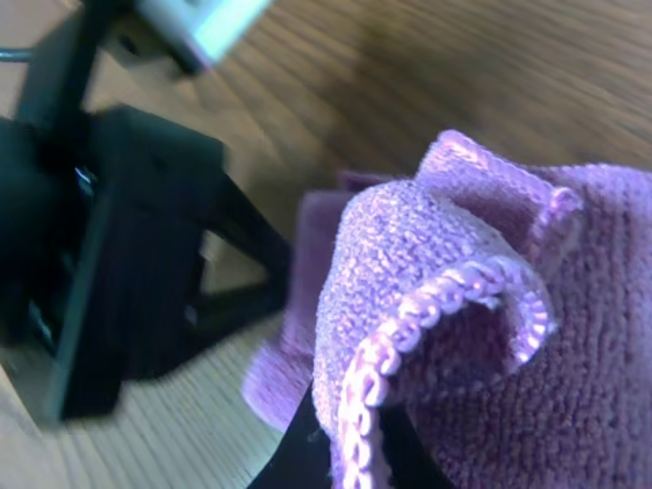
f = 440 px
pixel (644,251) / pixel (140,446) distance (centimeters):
21.3
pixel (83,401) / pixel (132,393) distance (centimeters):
14.2
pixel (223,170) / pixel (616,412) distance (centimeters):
12.6
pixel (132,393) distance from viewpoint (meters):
0.209
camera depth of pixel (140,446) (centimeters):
19.9
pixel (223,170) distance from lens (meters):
0.101
